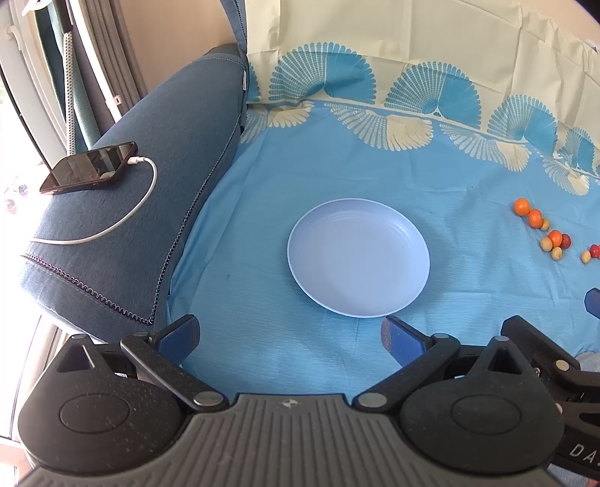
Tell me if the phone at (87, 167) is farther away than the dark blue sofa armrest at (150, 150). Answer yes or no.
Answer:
No
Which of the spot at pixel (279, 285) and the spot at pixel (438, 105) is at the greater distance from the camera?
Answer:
The spot at pixel (438, 105)
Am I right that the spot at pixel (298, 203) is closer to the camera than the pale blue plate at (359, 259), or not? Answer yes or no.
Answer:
No
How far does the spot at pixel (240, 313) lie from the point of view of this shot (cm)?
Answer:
33.5 cm
